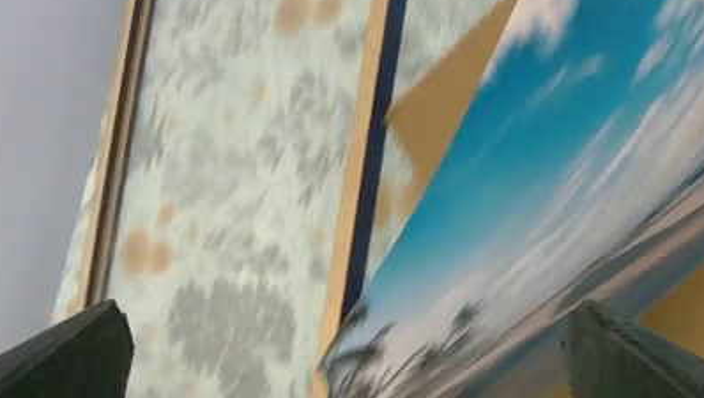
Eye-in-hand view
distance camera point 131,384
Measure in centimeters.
67.1 cm
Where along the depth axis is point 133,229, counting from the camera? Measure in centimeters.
70.5 cm
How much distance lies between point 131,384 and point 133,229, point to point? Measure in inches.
5.5 in
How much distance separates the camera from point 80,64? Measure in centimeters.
80.2 cm
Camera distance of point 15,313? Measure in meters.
0.808 m
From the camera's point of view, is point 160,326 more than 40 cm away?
Yes
